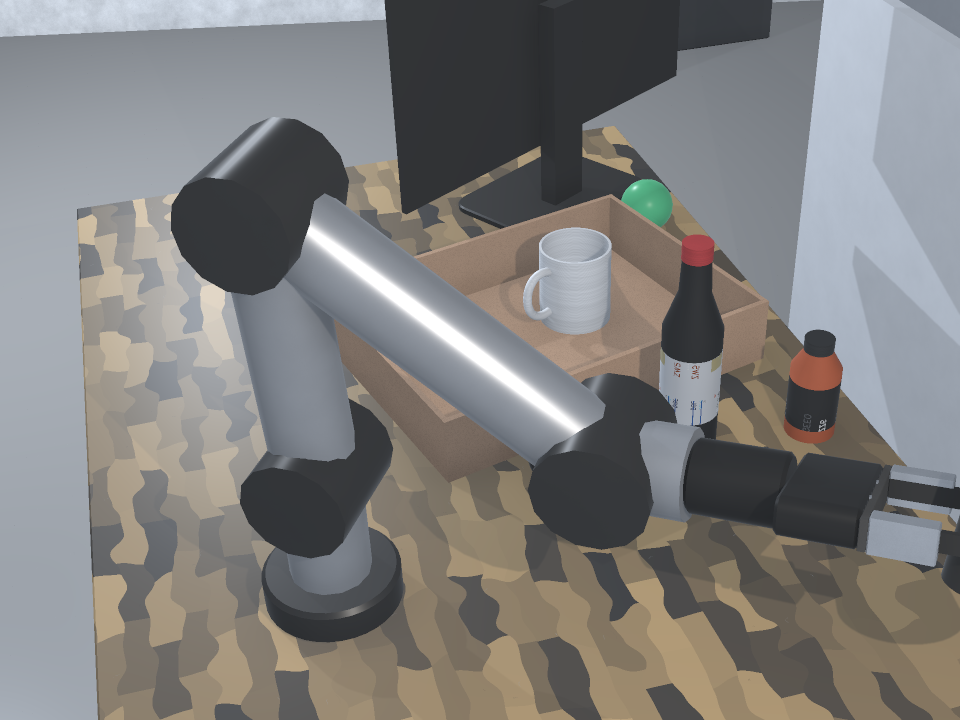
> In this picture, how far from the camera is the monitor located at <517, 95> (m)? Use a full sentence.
The estimated depth of the monitor located at <517, 95> from the camera is 1.67 m.
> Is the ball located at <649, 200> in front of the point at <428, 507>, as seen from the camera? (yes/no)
no
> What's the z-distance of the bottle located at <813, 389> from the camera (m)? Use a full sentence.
Relative to the camera, the bottle located at <813, 389> sits at a depth of 1.31 m.
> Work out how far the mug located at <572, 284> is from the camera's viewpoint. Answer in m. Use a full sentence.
The distance between the camera and the mug located at <572, 284> comes out to 1.49 m.
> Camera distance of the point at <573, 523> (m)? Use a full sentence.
Along the camera's viewing axis, the point at <573, 523> is 1.02 m out.
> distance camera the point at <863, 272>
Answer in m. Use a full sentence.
The point at <863, 272> is at a depth of 2.02 m.
